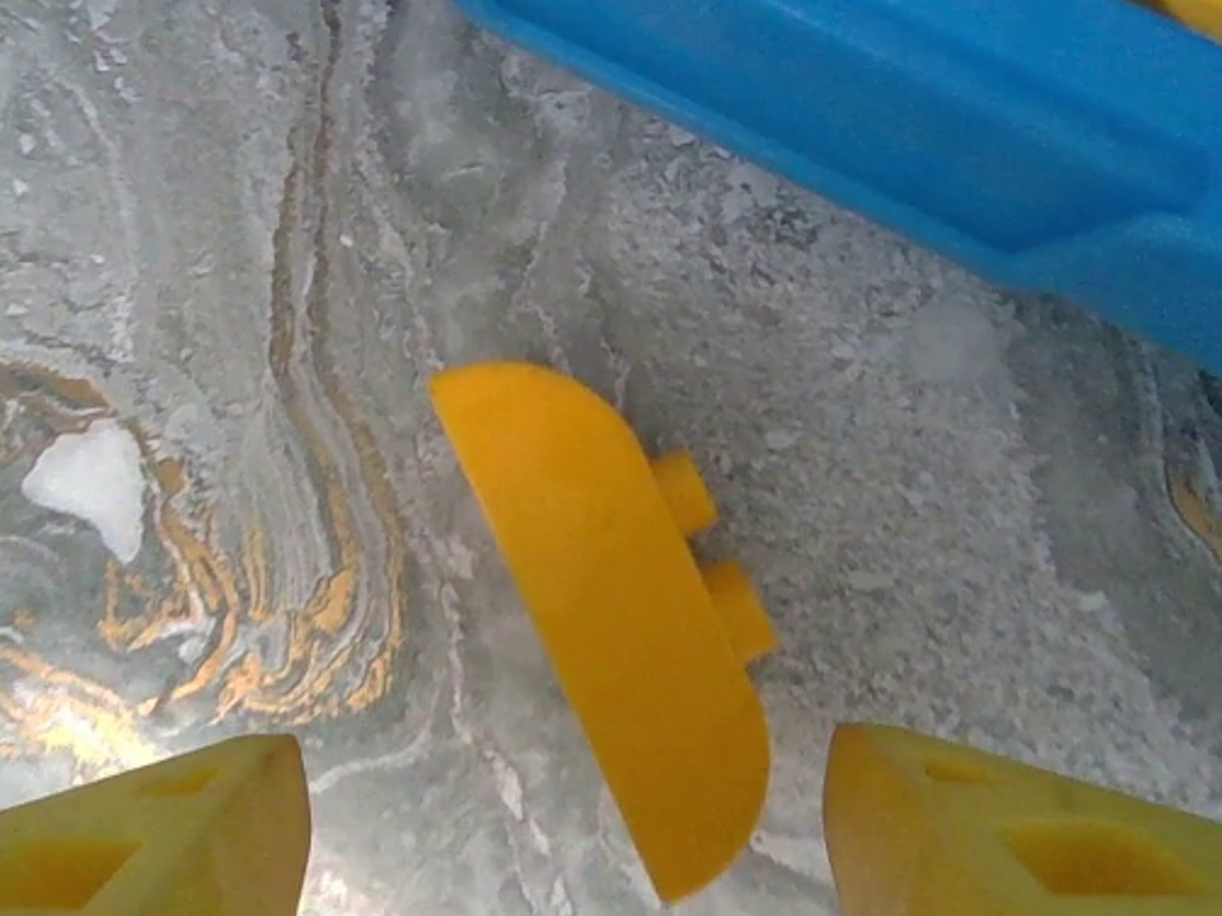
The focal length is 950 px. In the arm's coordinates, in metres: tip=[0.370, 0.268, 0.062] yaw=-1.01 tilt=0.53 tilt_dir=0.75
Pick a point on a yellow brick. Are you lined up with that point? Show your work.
Yellow brick: at (603, 623)
Where the gripper would land: (577, 748)
Gap right in the image ≈ 0.003 m
Gap up in the image ≈ 0.015 m
Image right, in the arm's axes = (cos(yaw), sin(yaw)) = (cos(-1.01), sin(-1.01)) = (0.532, -0.847)
Image up, in the arm's axes = (-sin(yaw), cos(yaw)) = (0.847, 0.532)
Move = gap right * image right + gap up * image up = 0.003 * (0.532, -0.847) + 0.015 * (0.847, 0.532) = (0.014, 0.005) m
Target = tip + move = (0.370, 0.268) + (0.014, 0.005) = (0.384, 0.273) m
Distance to move = sqrt(0.014^2 + 0.005^2) = 0.015 m
Lined up (within 0.02 m)? 0.015 < 0.02, so yes
